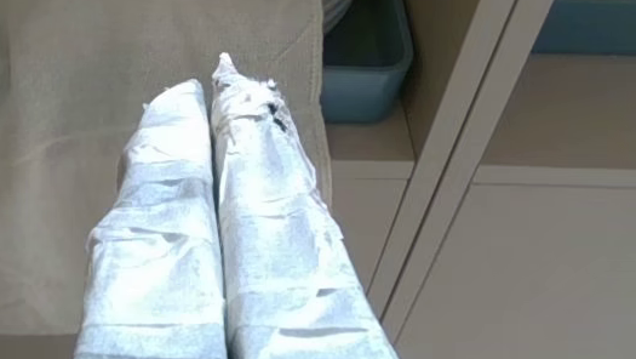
> Camera distance of the point at <334, 118>?
17 in
> How far from the camera would you say the point at <471, 154> is?
17 in
> In this picture, how far from the camera is the point at <91, 143>?
15 in
> The point at <487, 234> vs the point at <434, 50>, which is nearer the lens?
The point at <434, 50>
> Depth reading at the point at <349, 147>?
17 in
> What's the depth to the point at <92, 178>?
16 in
> distance from the point at <91, 143> to the point at <434, 50>?
7 in
